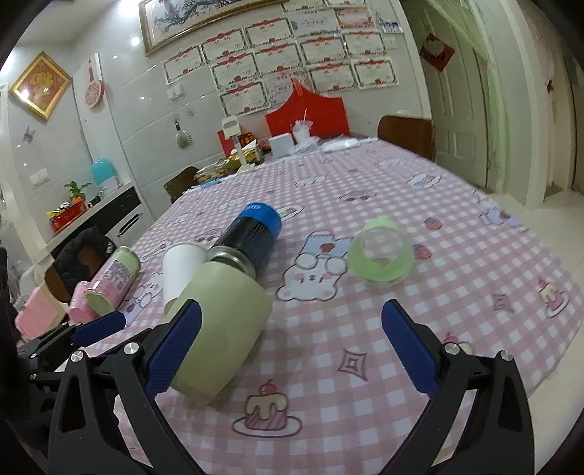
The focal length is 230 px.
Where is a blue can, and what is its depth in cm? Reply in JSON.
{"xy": [246, 244], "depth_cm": 24.9}
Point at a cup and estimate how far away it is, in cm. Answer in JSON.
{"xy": [183, 259], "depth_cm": 24.6}
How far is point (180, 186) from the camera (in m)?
0.954
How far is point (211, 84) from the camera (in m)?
1.065
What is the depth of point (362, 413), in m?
0.116
